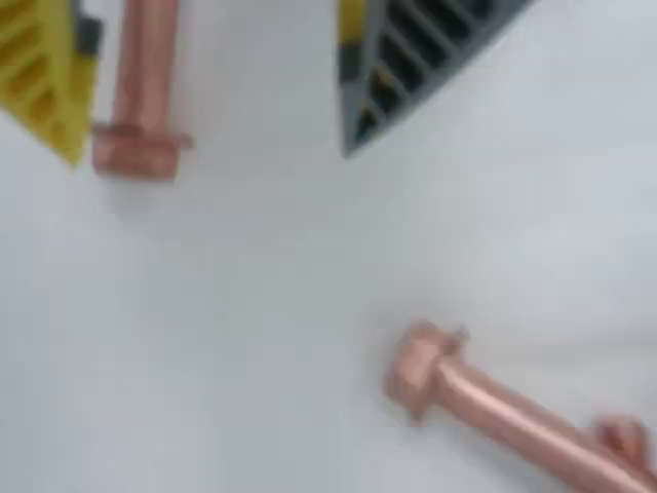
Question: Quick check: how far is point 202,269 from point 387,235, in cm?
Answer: 8.7 centimeters

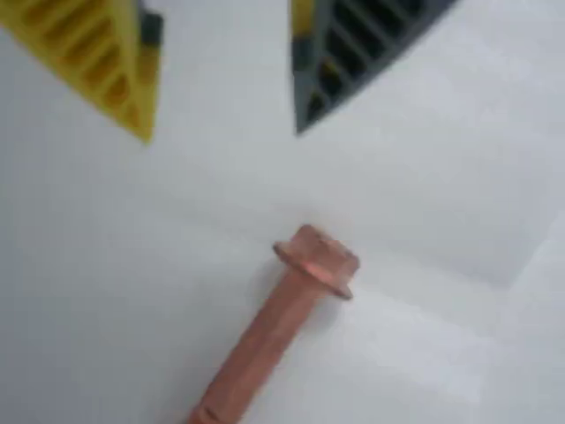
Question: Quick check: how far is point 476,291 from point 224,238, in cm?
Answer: 13.4 centimeters

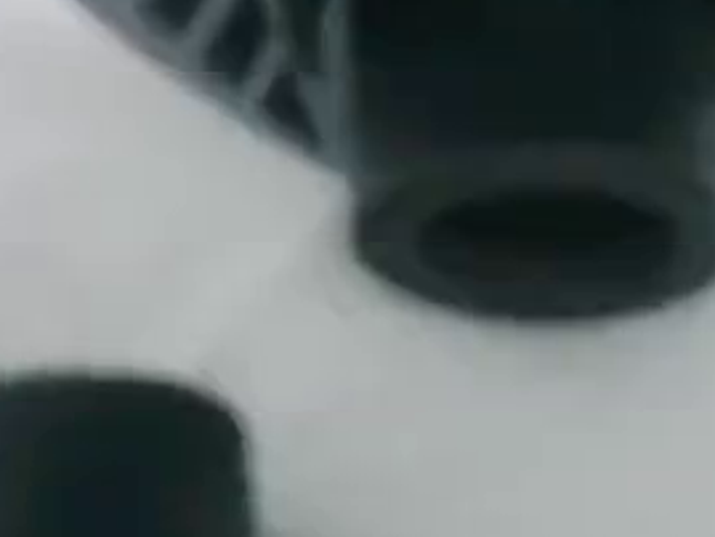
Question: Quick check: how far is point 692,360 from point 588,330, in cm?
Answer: 1.1 centimeters

